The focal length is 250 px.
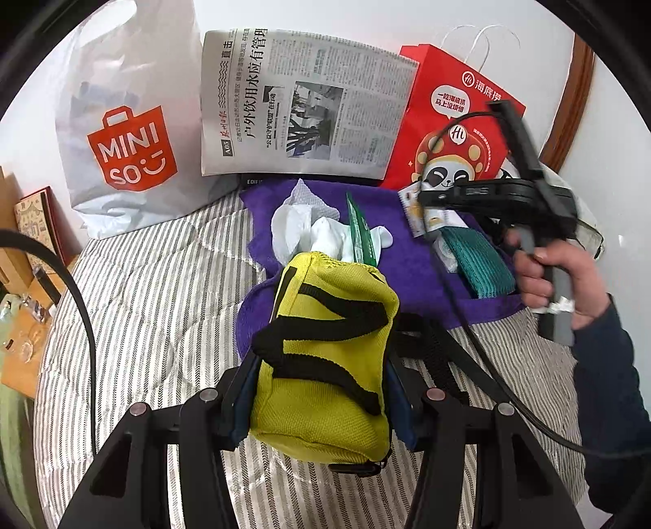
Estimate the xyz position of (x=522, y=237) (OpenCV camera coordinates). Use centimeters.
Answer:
(18.3, -4.1, 17.1)

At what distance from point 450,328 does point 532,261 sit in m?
0.12

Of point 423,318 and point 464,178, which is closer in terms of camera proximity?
point 423,318

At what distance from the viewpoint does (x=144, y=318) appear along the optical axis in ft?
0.62

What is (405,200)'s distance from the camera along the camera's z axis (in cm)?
31.1

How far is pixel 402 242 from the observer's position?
0.32m

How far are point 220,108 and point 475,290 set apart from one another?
354mm

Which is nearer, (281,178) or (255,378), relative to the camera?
(255,378)

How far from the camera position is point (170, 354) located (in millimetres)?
175

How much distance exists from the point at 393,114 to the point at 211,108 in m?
0.23

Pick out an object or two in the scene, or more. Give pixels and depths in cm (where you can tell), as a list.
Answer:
- yellow mesh pouch (326, 358)
- white MINISO bag (130, 134): 14.8 cm
- wooden side table (23, 313)
- red panda paper bag (452, 122): 28.6 cm
- purple towel (407, 252): 30.6 cm
- newspaper (301, 106): 25.1 cm

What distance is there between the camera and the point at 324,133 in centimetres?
28.3

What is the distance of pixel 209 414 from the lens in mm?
65

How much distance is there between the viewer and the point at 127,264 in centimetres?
21.9

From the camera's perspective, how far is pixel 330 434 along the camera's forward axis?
0.08 meters

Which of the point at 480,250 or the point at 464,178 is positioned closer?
the point at 480,250

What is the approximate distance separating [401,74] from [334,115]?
11.4 centimetres

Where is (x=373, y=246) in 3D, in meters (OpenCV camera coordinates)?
(0.058, -0.040, 0.273)
